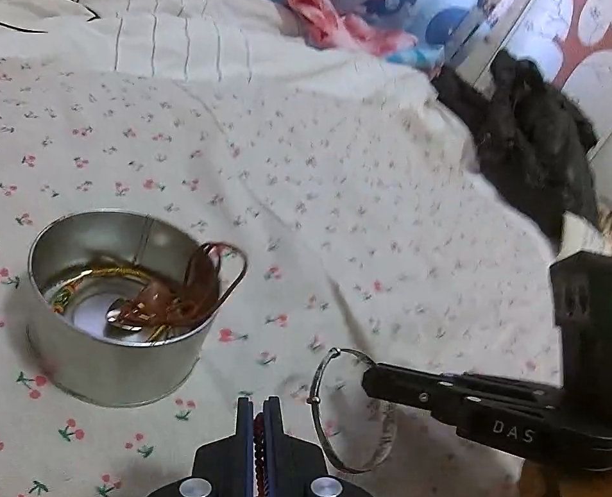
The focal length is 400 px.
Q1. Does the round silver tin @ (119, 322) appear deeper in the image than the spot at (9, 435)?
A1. Yes

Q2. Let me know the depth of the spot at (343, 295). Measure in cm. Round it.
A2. The spot at (343, 295) has a depth from the camera of 29 cm.

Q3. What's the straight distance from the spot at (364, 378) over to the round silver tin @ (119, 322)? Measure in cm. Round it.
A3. The actual distance between the spot at (364, 378) and the round silver tin @ (119, 322) is close to 14 cm.

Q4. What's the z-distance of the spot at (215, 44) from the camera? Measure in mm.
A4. In this image, the depth of the spot at (215, 44) is roughly 574 mm.

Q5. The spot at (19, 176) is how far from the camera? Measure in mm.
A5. The depth of the spot at (19, 176) is 232 mm.

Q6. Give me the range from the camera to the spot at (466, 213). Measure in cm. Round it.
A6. The camera is separated from the spot at (466, 213) by 61 cm.

